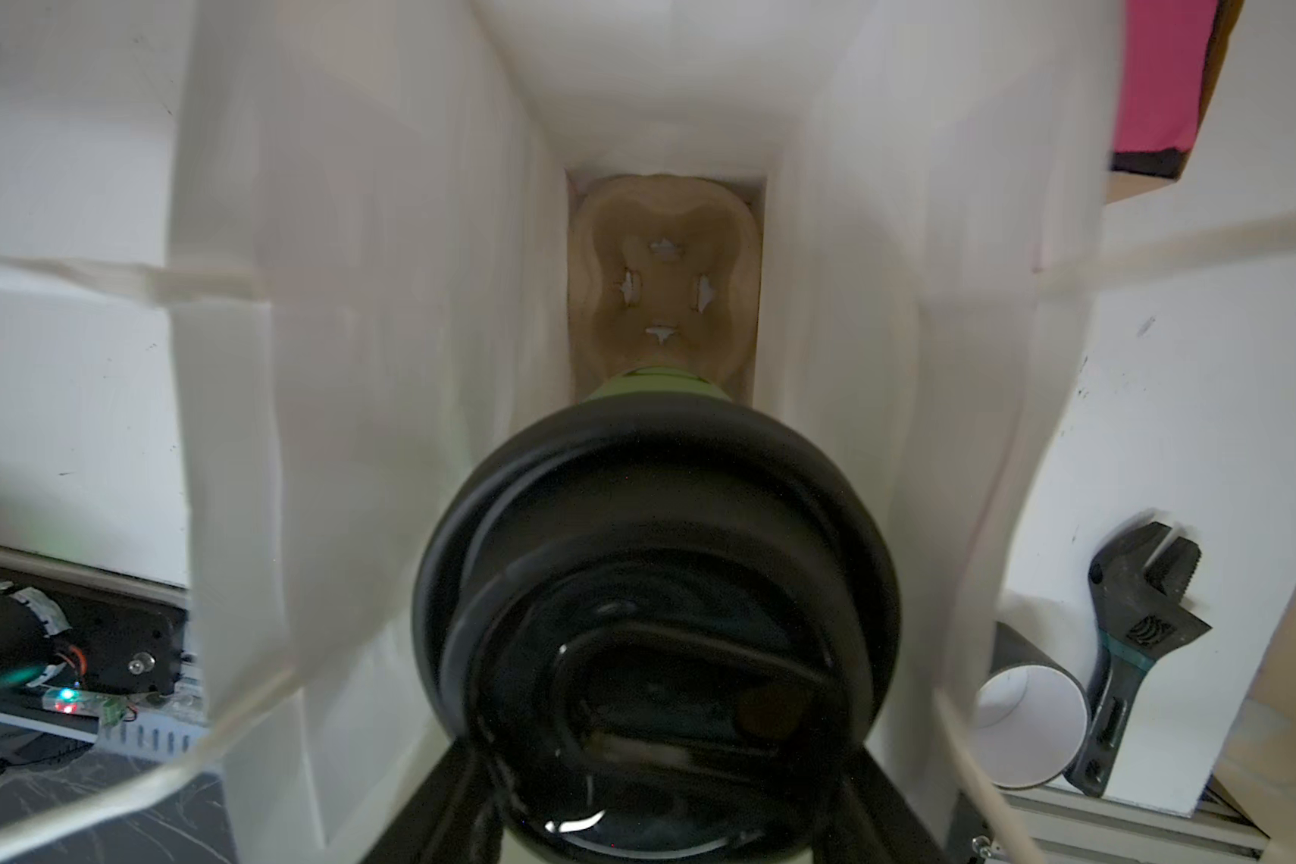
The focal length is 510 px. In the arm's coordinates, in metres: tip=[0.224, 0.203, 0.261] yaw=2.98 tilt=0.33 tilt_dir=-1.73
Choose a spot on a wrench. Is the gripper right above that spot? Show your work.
Wrench: at (1141, 629)
Where the gripper would land: (651, 466)
Error right in the image ≈ 0.334 m
Error up in the image ≈ -0.104 m
Image right, in the arm's axes = (cos(yaw), sin(yaw)) = (cos(2.98), sin(2.98)) = (-0.987, 0.161)
Image up, in the arm's axes = (-sin(yaw), cos(yaw)) = (-0.161, -0.987)
Move = error right * image right + error up * image up = 0.334 * (-0.987, 0.161) + (-0.104) * (-0.161, -0.987) = (-0.313, 0.156) m
Goal = tip + move = (0.224, 0.203) + (-0.313, 0.156) = (-0.089, 0.359) m
Length of the move = sqrt((-0.313)^2 + 0.156^2) = 0.350 m
Lined up (within 0.02 m)? 0.350 >= 0.02, so no
